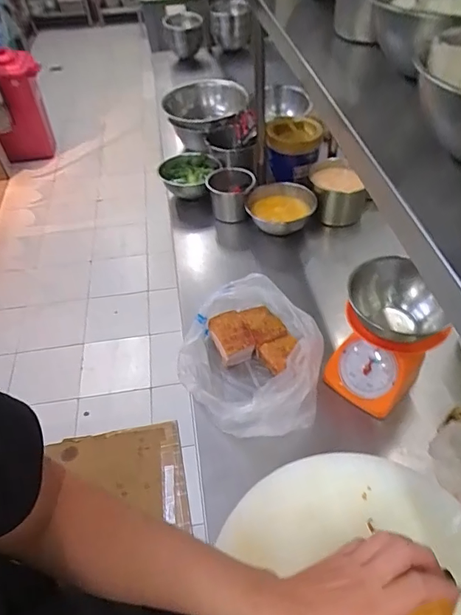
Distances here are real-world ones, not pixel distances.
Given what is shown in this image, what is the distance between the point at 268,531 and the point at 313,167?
3.025 ft

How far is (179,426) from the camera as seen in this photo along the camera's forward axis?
1765 millimetres

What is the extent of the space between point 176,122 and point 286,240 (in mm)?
587

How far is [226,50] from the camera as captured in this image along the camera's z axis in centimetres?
206.7

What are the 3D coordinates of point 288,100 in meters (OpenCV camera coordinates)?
(0.183, -0.638, 1.438)

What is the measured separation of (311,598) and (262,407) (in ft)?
1.05

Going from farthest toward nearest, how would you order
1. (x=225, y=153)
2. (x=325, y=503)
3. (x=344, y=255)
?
(x=225, y=153) > (x=344, y=255) > (x=325, y=503)

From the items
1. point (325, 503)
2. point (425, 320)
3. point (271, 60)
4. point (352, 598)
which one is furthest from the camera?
point (271, 60)

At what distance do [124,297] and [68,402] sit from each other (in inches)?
26.72

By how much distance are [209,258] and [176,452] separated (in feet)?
2.84

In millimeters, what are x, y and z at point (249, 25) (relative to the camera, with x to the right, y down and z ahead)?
(80, -1087, 1838)

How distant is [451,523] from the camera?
0.49 metres

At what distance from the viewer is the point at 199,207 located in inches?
50.63

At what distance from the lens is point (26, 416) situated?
374 mm

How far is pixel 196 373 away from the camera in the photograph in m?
0.76

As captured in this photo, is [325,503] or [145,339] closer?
[325,503]

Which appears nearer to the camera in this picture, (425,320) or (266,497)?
(266,497)

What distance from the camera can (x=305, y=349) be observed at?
2.409ft

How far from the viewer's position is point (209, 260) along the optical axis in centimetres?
115.1

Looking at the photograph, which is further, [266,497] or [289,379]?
[289,379]

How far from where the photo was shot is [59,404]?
1.88 meters

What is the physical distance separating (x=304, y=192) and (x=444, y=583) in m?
0.96

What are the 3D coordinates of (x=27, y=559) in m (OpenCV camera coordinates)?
(-0.175, 0.217, 0.361)
